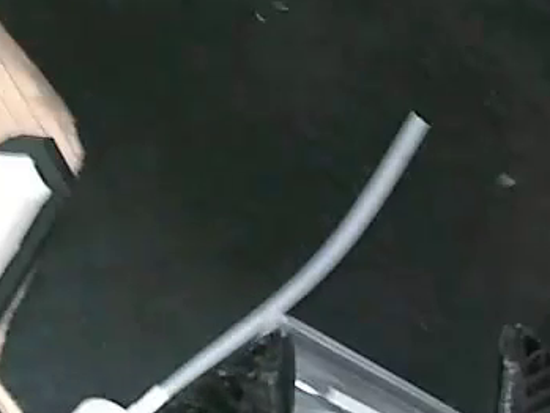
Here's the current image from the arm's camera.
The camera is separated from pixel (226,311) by 18.2 centimeters.
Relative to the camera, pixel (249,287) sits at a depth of 18.0 centimeters.
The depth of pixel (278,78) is 16.9 centimeters.
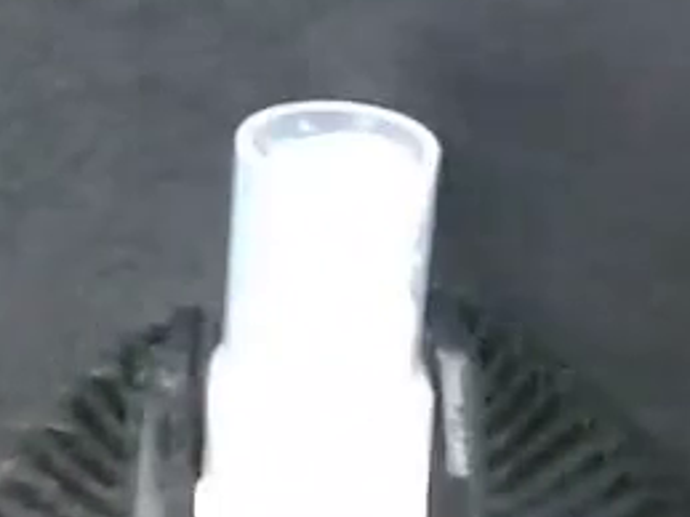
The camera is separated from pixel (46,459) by 10.6 centimeters.
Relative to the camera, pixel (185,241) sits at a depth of 14.1 centimeters.
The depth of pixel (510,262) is 14.4 centimeters.
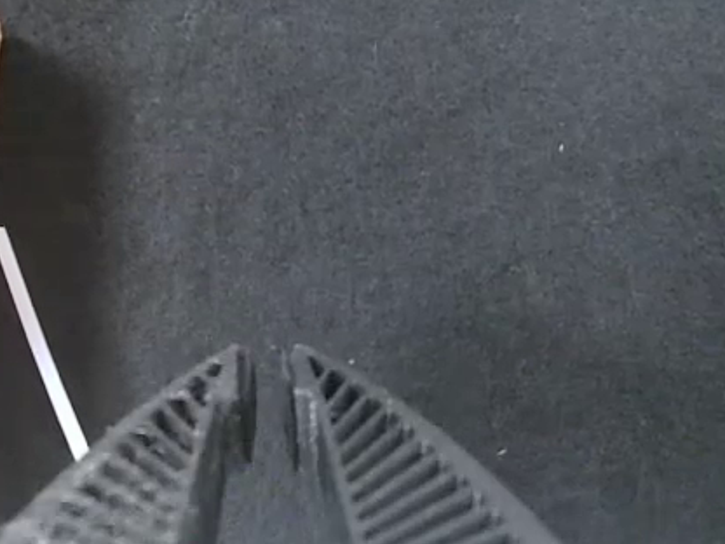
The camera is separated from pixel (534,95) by 21.3 centimeters.
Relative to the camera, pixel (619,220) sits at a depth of 20.1 centimeters.
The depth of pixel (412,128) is 20.8 centimeters.
